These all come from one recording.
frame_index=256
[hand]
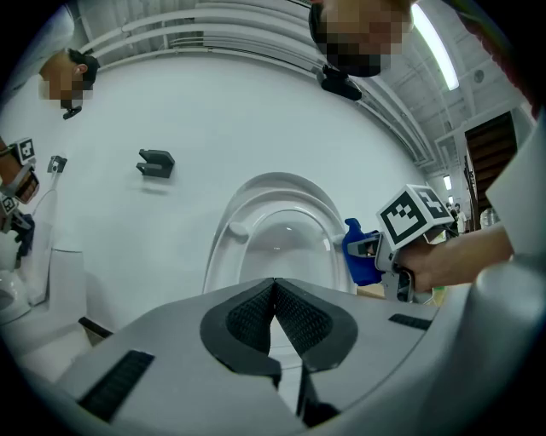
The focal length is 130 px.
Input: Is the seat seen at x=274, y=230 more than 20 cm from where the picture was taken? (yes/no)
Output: Yes
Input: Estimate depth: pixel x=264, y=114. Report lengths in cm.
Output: 82 cm
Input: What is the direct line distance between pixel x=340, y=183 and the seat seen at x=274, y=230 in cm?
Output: 80 cm
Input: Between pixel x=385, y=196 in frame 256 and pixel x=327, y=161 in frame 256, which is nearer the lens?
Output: Pixel x=327, y=161 in frame 256
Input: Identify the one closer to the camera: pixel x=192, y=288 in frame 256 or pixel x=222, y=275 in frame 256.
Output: Pixel x=222, y=275 in frame 256
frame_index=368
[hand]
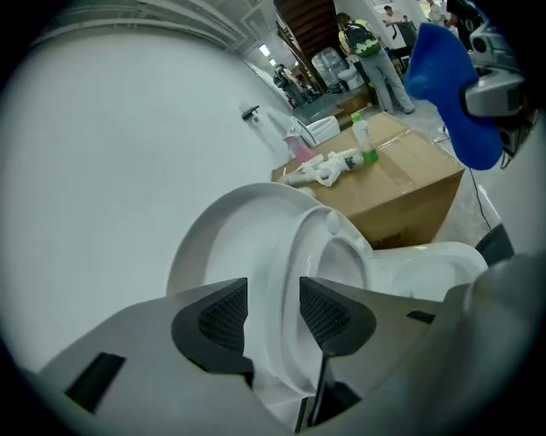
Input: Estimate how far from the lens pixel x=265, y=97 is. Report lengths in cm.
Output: 170 cm
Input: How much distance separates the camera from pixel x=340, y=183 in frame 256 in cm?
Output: 91 cm
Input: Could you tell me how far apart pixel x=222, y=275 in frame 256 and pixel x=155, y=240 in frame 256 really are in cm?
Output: 53 cm
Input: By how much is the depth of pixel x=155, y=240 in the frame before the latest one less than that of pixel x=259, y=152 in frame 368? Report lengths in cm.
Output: 52 cm
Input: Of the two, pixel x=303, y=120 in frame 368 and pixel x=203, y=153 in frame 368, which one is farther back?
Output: Pixel x=303, y=120 in frame 368
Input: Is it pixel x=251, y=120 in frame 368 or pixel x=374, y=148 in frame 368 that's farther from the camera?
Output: Pixel x=251, y=120 in frame 368
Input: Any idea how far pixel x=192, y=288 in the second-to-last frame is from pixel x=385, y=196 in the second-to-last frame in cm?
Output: 179 cm
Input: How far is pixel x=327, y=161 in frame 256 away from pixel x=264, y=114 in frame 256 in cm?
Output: 60 cm
